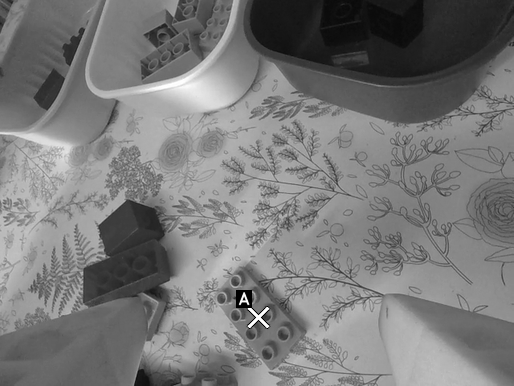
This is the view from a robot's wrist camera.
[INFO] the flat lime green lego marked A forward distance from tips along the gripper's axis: 3.3 inches
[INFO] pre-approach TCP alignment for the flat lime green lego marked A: 0.1 inches to the left, 3.6 inches down
